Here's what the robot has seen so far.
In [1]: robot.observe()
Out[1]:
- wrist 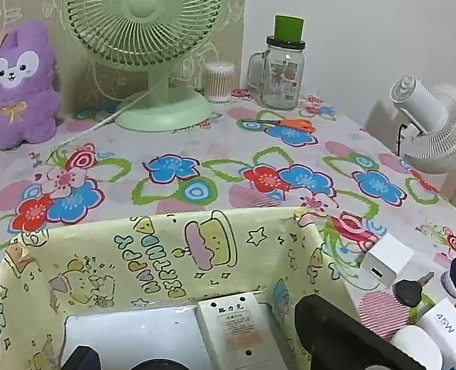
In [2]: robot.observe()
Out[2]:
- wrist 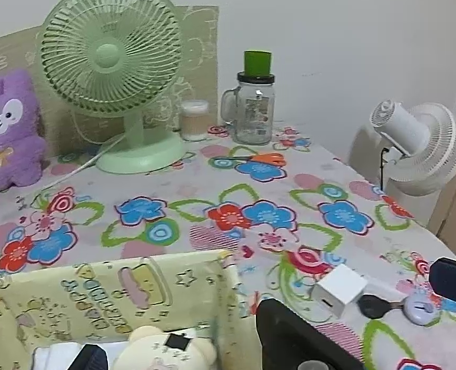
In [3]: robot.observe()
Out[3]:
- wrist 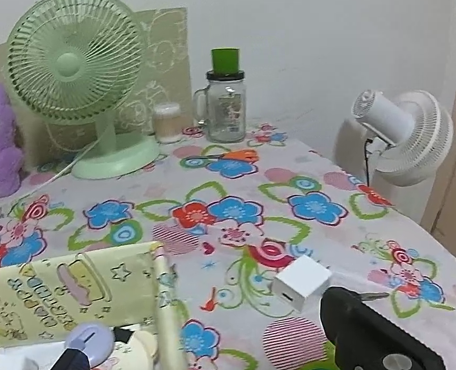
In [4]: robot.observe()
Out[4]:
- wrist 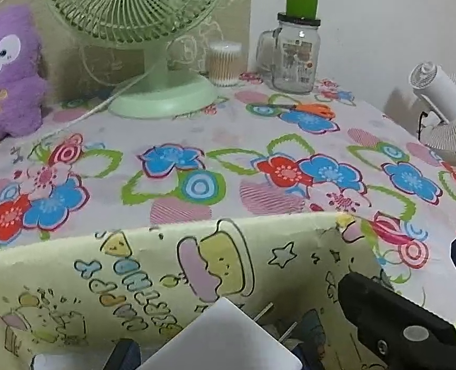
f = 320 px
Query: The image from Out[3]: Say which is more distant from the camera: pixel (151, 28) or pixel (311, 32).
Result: pixel (311, 32)
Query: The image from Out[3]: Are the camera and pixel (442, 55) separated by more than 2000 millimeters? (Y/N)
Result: N
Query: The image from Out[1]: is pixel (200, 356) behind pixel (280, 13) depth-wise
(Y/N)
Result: N
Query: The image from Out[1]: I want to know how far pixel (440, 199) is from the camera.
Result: 428 millimeters
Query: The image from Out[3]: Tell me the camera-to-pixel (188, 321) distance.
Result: 268 millimeters
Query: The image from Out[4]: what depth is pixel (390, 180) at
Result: 348 millimeters
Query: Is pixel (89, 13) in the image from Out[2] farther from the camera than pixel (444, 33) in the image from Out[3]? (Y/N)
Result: N
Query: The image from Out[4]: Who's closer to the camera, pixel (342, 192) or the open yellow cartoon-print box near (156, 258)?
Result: the open yellow cartoon-print box near (156, 258)
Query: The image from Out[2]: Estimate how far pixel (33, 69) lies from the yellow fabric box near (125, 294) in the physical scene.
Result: 528 millimeters
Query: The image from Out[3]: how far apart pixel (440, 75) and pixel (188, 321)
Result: 1253 millimeters
